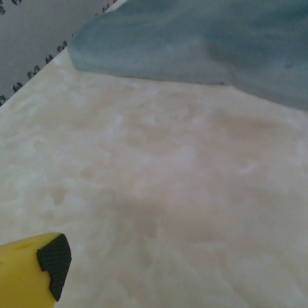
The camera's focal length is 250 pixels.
the t-shirt at [234, 45] target offset from fingertips = 3.4cm to the right; 6.3cm up; 16.0cm forward
